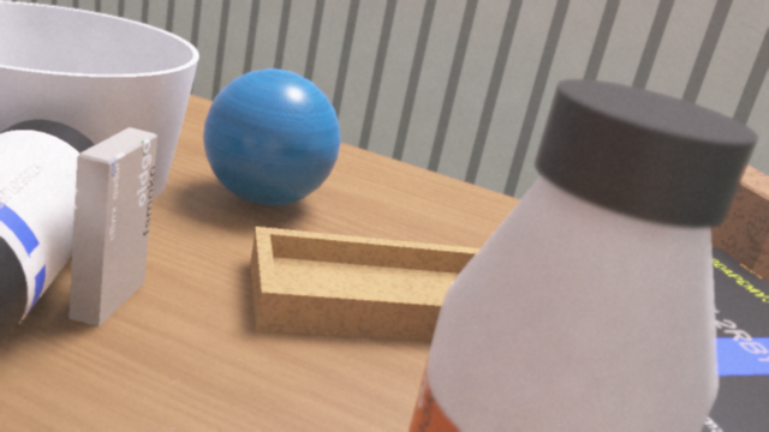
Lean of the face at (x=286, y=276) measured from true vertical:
90°
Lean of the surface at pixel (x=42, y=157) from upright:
68°
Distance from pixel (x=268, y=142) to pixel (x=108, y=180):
112 millimetres
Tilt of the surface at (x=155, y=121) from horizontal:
82°
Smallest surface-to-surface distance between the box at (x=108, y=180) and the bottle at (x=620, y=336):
137 millimetres
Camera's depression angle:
22°
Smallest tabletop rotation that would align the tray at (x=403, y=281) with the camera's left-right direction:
11°
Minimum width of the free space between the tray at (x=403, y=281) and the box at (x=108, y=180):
41 millimetres
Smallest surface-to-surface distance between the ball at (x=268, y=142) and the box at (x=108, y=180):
74 millimetres
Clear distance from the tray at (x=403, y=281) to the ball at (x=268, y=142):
37 millimetres
